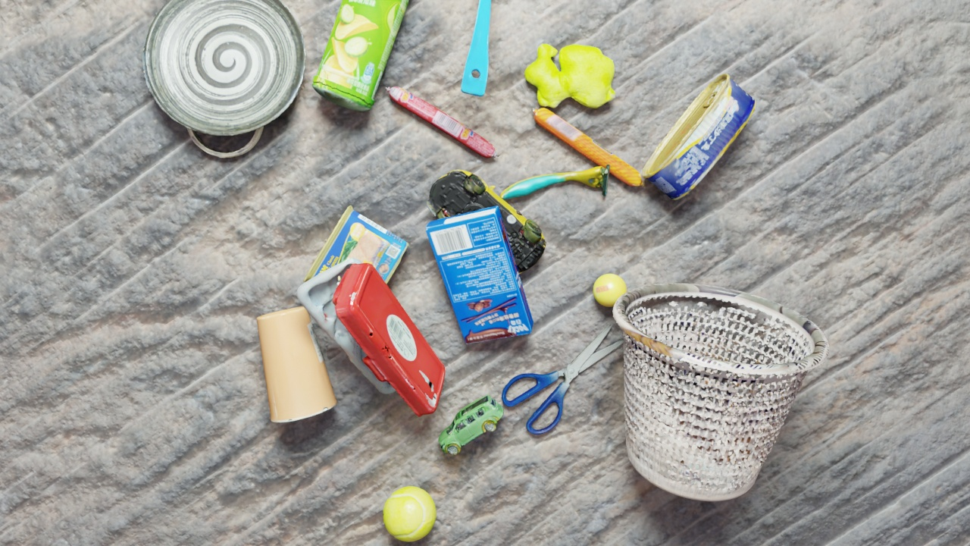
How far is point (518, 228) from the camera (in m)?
0.796
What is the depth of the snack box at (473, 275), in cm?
81.2
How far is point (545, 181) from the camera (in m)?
0.814
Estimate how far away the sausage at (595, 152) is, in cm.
82.7
